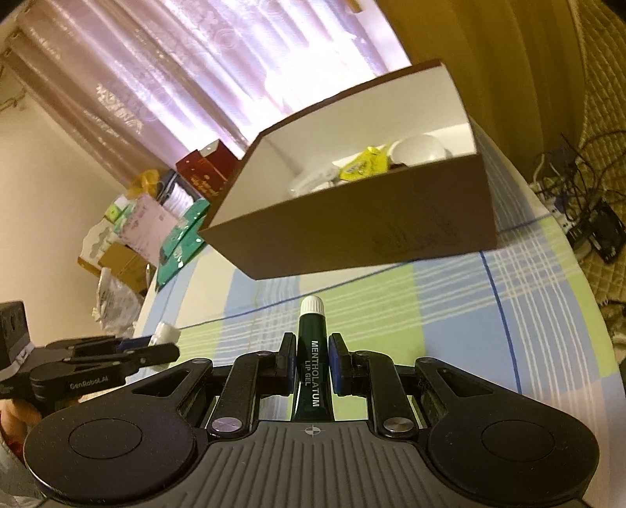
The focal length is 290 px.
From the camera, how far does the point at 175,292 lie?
1.916 ft

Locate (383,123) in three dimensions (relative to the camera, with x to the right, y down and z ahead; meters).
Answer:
(0.112, -0.232, 0.411)

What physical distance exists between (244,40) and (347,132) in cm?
115.8

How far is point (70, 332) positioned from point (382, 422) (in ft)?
6.444

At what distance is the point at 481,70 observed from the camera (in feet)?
1.531

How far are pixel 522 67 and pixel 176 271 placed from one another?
3.182 ft

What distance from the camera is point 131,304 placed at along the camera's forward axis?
1.193 metres

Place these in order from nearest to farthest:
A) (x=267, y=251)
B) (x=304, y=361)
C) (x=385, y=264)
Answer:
(x=304, y=361) → (x=385, y=264) → (x=267, y=251)

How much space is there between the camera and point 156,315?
583mm

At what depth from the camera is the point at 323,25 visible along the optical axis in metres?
1.000

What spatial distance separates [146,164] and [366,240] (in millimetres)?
1883

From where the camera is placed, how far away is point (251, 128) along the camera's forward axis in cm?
145.5

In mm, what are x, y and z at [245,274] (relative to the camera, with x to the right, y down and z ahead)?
(-108, 6, 467)

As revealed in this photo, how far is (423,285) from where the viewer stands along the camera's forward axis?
28.0 cm

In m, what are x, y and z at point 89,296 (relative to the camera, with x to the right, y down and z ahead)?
(-1.414, 0.161, 1.454)

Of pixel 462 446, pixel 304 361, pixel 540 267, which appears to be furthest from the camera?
pixel 540 267

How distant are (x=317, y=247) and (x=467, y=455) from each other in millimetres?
289

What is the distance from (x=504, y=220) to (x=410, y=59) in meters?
0.461

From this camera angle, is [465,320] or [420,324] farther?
[420,324]

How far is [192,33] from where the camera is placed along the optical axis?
0.988 metres

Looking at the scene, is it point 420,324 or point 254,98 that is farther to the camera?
point 254,98

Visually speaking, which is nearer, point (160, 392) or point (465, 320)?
point (160, 392)

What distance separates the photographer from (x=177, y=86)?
1189mm
